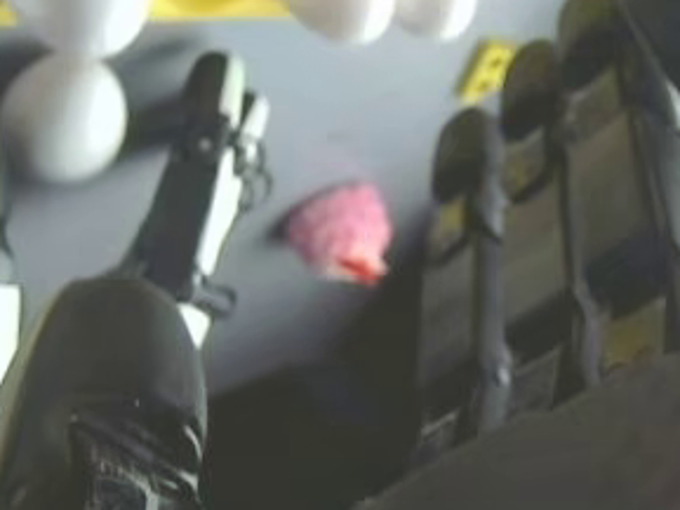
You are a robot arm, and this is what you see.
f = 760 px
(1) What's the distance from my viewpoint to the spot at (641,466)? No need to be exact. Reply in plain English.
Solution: Estimated at 64 mm.
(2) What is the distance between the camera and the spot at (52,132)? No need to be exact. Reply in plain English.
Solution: The depth is 290 mm.
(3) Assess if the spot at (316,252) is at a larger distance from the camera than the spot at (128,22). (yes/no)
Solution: yes
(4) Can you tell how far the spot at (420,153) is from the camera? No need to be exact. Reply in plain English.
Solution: Around 516 mm.
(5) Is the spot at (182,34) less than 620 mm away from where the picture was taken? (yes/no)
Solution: yes
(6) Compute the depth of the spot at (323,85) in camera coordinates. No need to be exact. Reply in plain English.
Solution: 399 mm, roughly.
